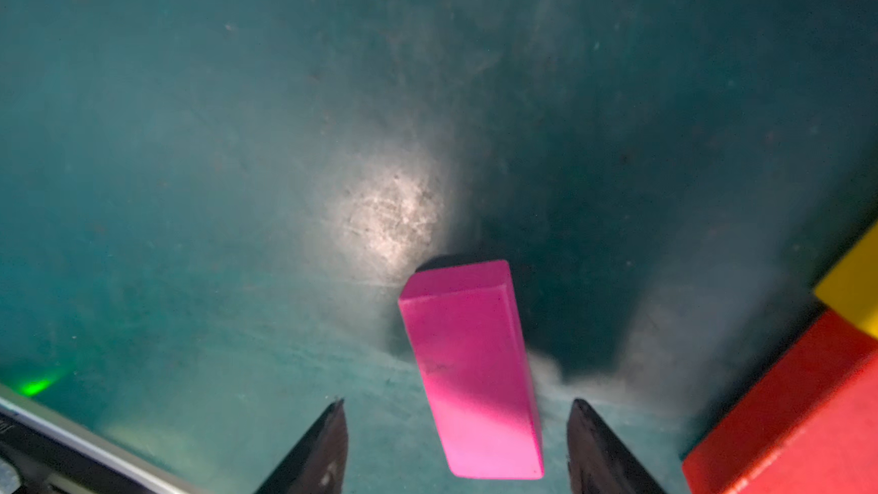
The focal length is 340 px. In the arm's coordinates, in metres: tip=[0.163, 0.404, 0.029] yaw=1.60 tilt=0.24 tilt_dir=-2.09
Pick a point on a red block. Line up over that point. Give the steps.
Red block: at (816, 447)
Where the gripper would land: (453, 422)
Gap right in the image ≈ 0.087 m
Gap up in the image ≈ 0.009 m (measured in the arm's xy plane; from this camera angle, the point appears below the landing spot)
Image right, in the arm's axes = (cos(yaw), sin(yaw)) = (cos(1.60), sin(1.60)) = (-0.029, 1.000)
Image up, in the arm's axes = (-sin(yaw), cos(yaw)) = (-1.000, -0.029)
Move = gap right × image right + gap up × image up = 0.087 × (-0.029, 1.000) + 0.009 × (-1.000, -0.029) = (-0.012, 0.087) m
New position = tip + move = (0.163, 0.404) + (-0.012, 0.087) = (0.151, 0.491) m
Distance to move = √((-0.012)² + 0.087²) = 0.088 m
Lined up before the move (within 0.02 m)? 0.088 ≥ 0.02, so no
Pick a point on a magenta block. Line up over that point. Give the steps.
Magenta block: at (470, 368)
Where the gripper would land: (453, 422)
Gap right in the image ≈ 0.005 m
Gap up in the image ≈ 0.019 m
Image right, in the arm's axes = (cos(yaw), sin(yaw)) = (cos(1.60), sin(1.60)) = (-0.029, 1.000)
Image up, in the arm's axes = (-sin(yaw), cos(yaw)) = (-1.000, -0.029)
Move = gap right × image right + gap up × image up = 0.005 × (-0.029, 1.000) + 0.019 × (-1.000, -0.029) = (-0.019, 0.004) m
New position = tip + move = (0.163, 0.404) + (-0.019, 0.004) = (0.144, 0.408) m
Distance to move = √((-0.019)² + 0.004²) = 0.019 m
Lined up before the move (within 0.02 m)? 0.019 < 0.02, so yes
